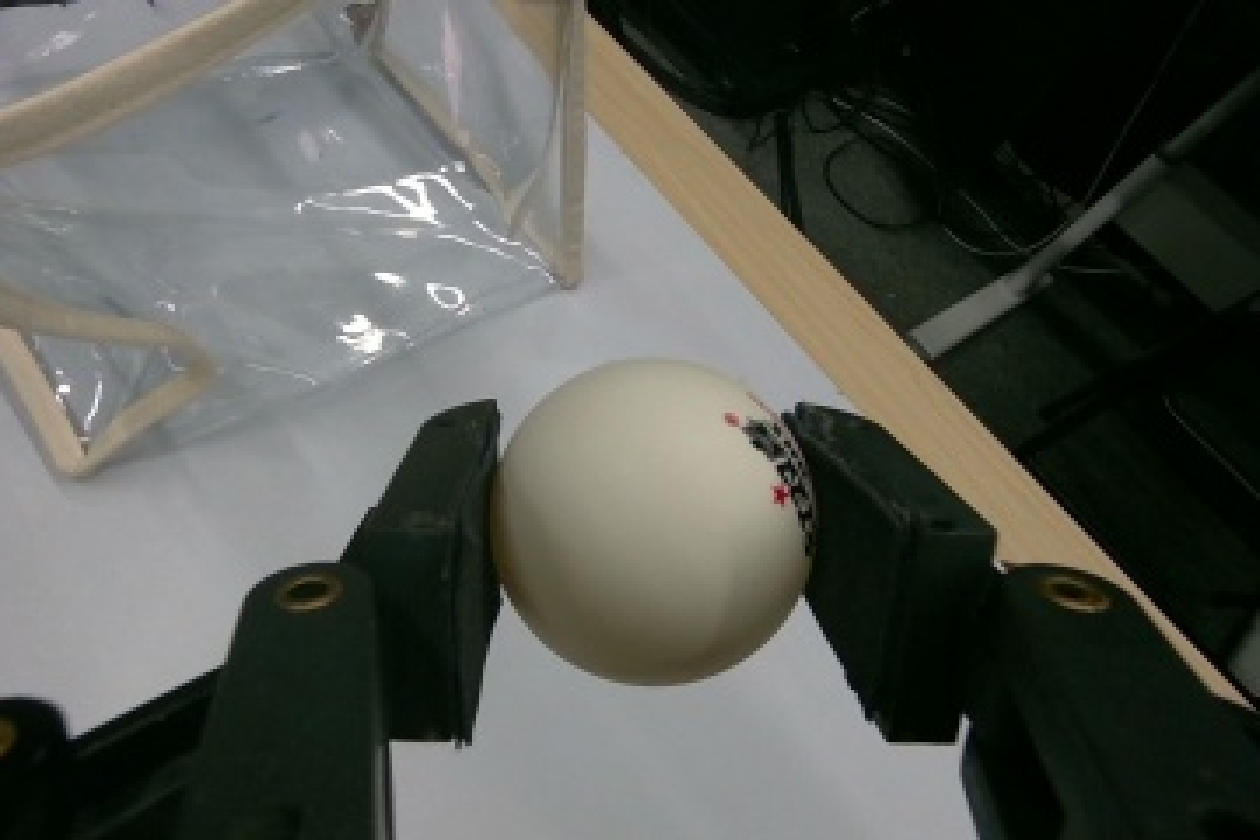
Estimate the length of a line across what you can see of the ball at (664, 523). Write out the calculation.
Actual size ≈ 3.6 cm
Edge pixels: (495, 523), (817, 523)
Size in the image = 817 − 495 = 322 px
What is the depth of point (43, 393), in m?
0.289
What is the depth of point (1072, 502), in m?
1.336
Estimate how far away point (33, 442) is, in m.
0.287
